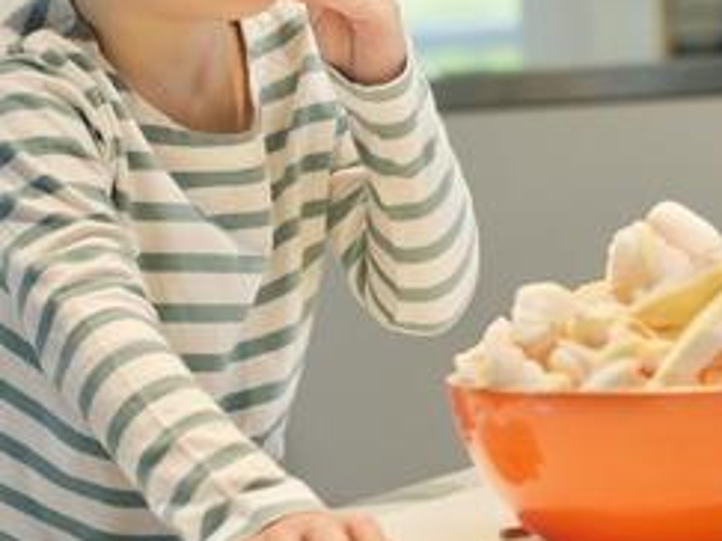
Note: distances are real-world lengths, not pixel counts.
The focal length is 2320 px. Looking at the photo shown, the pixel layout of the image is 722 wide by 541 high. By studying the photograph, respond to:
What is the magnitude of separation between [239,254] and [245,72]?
14 centimetres

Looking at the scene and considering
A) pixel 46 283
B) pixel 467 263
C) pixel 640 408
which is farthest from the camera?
pixel 467 263

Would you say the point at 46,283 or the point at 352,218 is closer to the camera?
the point at 46,283

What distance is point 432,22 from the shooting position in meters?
9.33

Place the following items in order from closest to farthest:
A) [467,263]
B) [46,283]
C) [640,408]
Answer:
1. [640,408]
2. [46,283]
3. [467,263]

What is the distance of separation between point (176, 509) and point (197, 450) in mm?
28

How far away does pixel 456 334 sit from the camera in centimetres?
273

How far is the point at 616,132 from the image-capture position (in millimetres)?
2632

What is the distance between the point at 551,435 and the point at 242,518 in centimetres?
16

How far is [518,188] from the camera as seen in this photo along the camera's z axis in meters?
2.68

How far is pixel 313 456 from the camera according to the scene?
9.04ft

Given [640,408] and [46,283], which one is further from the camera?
[46,283]

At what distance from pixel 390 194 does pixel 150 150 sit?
146 millimetres

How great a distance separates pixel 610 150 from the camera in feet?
8.65

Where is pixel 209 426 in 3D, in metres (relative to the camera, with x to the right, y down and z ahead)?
(-0.07, 0.07, 1.02)

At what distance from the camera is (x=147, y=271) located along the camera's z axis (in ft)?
4.30

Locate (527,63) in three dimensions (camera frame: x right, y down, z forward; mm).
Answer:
(406, -505, 5659)

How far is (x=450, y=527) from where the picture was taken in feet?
3.54

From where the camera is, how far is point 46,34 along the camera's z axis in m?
1.29

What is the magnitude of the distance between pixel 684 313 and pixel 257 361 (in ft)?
1.74

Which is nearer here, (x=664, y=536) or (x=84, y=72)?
(x=664, y=536)

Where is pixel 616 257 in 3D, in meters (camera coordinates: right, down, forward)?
(0.10, -0.01, 0.93)

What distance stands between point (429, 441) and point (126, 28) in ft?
4.59
